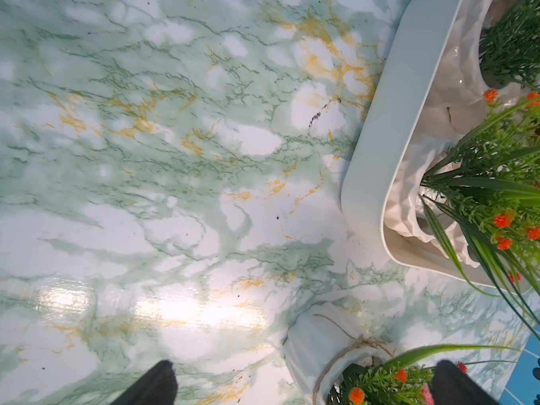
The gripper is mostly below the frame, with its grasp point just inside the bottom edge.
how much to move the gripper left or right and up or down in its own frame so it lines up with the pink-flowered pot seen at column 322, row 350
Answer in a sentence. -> Aligning the claw with the pink-flowered pot seen at column 322, row 350 in the tool frame takes 23 mm right and 129 mm down.
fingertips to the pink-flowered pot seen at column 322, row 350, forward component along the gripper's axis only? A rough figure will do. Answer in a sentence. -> To be level with the pink-flowered pot seen at column 322, row 350, the gripper must still advance 116 mm.
